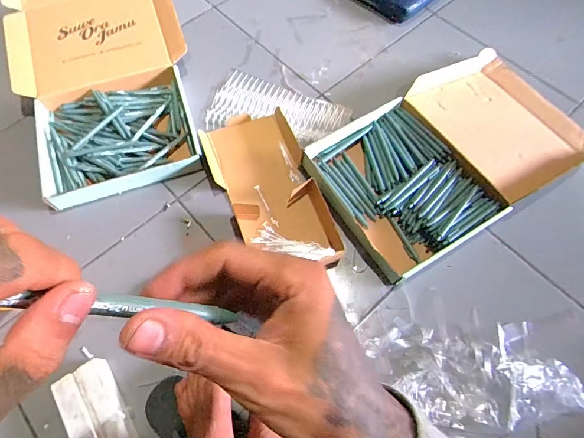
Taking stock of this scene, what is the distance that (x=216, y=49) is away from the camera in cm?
84.0

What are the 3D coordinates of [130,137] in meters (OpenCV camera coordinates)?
(-0.334, -0.167, 0.712)

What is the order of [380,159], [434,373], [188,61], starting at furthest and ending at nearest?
[188,61]
[380,159]
[434,373]

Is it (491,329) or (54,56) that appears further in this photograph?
(54,56)

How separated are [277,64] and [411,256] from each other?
529 millimetres

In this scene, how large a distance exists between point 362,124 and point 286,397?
0.66 meters

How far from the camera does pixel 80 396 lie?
51.0 cm

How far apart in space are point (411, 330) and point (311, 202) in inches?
11.00

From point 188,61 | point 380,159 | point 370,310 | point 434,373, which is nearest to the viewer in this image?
point 434,373

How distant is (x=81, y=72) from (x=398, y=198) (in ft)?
2.34

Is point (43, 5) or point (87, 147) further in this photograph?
point (43, 5)

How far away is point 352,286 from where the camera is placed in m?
0.65

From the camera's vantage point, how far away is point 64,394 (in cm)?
51.1

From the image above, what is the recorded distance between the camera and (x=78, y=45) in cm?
75.6

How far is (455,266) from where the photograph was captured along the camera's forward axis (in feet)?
2.16

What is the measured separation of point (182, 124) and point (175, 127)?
17mm

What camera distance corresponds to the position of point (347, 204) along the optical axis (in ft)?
2.23

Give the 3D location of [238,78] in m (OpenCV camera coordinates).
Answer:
(-0.126, -0.326, 0.818)

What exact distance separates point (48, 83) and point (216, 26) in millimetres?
407

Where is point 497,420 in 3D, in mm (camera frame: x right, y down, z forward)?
(295, 292, 539)

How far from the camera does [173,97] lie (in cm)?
75.5

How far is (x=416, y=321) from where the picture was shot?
24.39 inches

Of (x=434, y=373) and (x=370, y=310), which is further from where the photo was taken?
(x=370, y=310)
